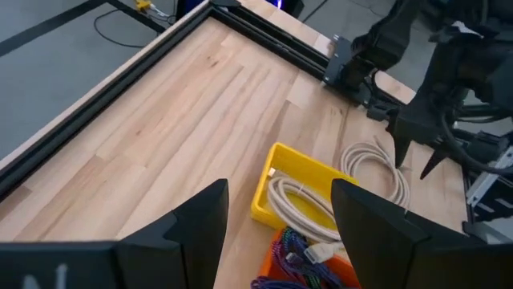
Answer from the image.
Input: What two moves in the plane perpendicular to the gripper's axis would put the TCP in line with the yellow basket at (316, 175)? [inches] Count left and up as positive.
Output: (-3, -5)
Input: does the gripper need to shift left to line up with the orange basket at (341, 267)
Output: Nope.
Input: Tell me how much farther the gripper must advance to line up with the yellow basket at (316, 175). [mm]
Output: 284
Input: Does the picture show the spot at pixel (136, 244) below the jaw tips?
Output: Yep.
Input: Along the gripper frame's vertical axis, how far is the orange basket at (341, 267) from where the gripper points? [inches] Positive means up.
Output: -8
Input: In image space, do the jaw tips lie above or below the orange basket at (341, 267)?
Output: Above.
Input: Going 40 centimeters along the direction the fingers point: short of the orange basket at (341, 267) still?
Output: Nope.
